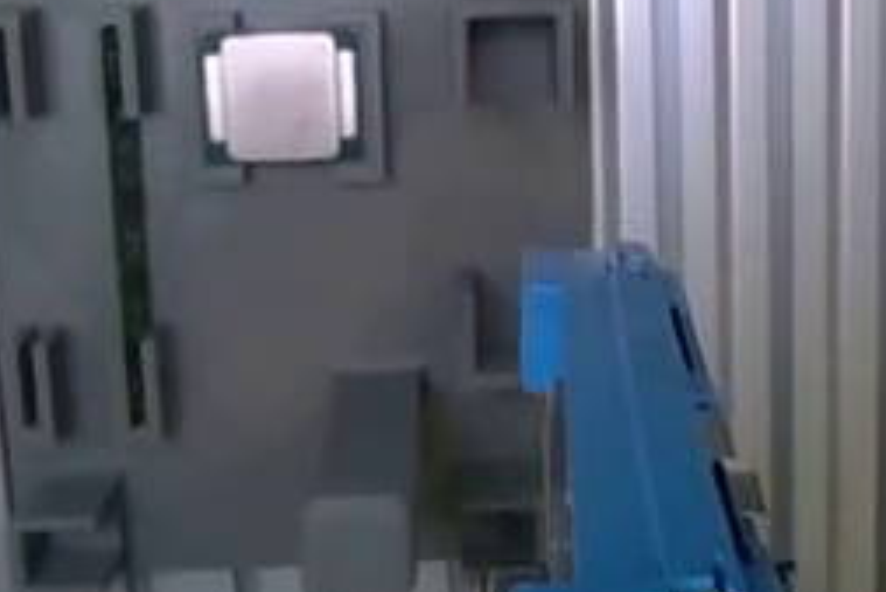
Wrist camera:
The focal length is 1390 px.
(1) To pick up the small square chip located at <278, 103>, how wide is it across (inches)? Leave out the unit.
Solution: 2.0
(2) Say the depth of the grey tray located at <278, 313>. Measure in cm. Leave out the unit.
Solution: 47.8
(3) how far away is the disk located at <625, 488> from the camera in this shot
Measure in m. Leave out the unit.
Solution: 0.158
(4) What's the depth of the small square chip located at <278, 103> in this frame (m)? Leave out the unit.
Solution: 0.458
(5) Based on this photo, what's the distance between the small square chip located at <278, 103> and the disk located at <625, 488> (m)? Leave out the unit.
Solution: 0.319
